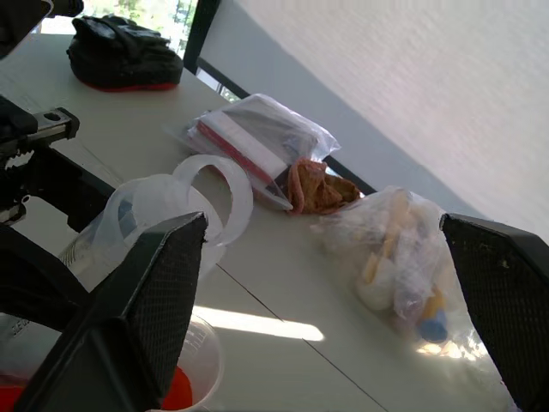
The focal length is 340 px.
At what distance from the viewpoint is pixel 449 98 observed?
0.761 m

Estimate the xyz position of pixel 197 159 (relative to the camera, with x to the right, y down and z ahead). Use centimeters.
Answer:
(-3.8, -2.5, 18.1)

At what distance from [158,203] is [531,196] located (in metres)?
0.847

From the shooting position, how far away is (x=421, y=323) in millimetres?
450

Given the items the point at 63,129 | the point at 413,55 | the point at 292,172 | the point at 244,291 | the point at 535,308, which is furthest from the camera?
the point at 413,55

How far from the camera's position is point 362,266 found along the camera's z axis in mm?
492

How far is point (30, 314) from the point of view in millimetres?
114

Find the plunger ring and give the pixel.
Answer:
(215, 193)

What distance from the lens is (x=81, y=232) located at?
154 millimetres

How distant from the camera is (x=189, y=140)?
0.563 m

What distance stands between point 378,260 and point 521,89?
0.514m

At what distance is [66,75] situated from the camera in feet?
2.083

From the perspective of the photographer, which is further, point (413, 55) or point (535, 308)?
point (413, 55)

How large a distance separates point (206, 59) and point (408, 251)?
3.034ft

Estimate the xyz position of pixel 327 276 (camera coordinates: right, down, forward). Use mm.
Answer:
(88, 109, 516)

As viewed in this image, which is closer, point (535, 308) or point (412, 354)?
point (535, 308)

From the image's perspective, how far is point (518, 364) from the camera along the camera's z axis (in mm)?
71

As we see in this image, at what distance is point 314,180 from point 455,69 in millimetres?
450
